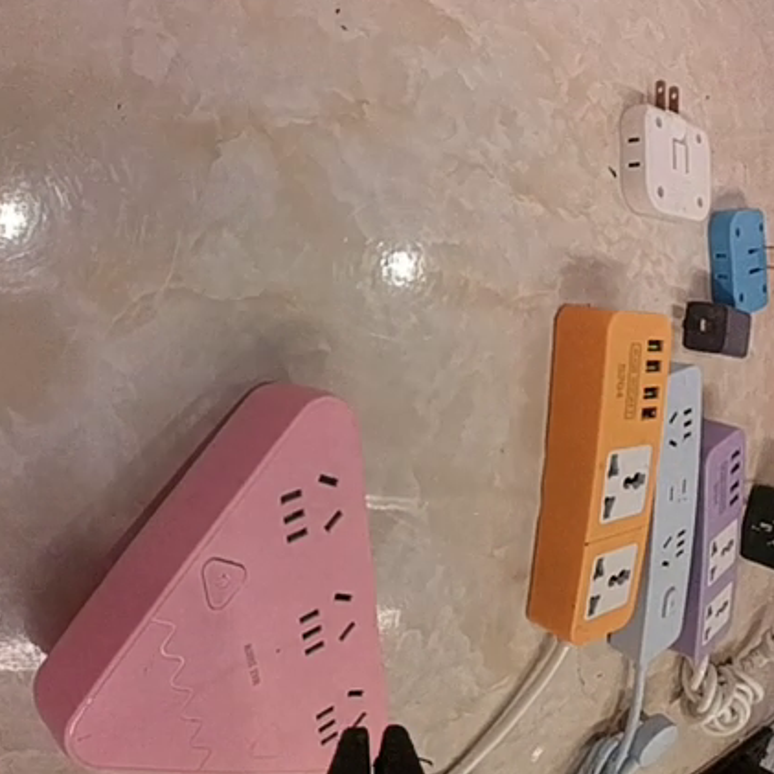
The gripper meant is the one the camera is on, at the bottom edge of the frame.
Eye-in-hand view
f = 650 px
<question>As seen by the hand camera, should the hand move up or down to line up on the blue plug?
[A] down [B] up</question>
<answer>B</answer>
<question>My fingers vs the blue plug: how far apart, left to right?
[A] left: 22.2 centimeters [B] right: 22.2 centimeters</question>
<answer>B</answer>
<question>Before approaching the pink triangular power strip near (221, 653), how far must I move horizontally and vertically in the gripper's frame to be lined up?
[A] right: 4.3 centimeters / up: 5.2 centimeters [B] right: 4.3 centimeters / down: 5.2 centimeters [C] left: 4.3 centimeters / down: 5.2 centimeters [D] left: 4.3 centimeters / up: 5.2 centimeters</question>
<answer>C</answer>
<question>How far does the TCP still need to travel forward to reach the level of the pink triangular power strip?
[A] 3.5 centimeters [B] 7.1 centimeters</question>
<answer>B</answer>
